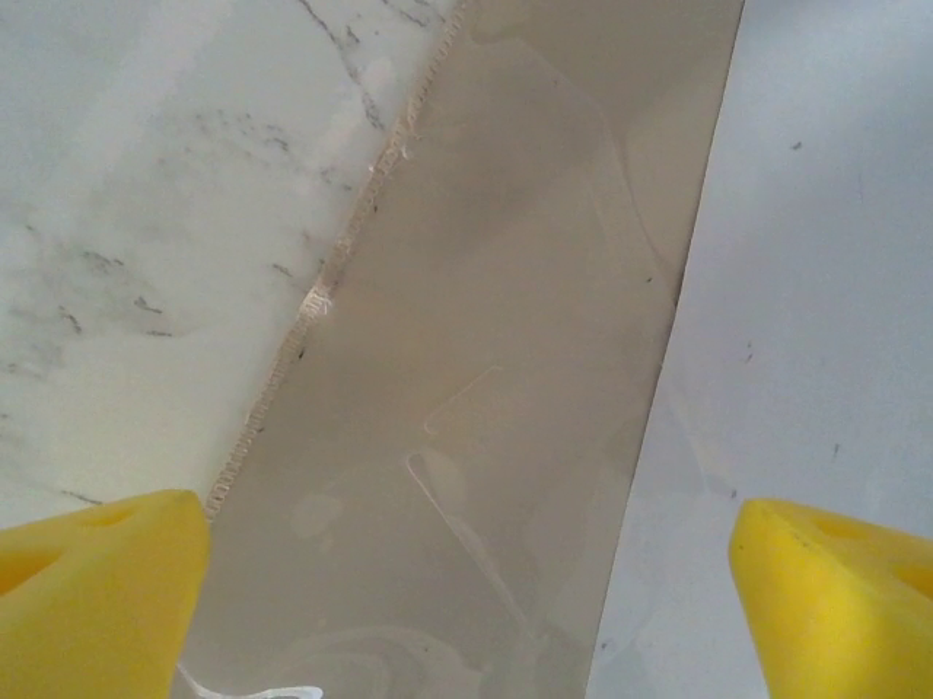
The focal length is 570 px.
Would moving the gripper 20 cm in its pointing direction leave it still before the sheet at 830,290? no
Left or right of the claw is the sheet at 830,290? right
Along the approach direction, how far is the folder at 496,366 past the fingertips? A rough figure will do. around 4 cm
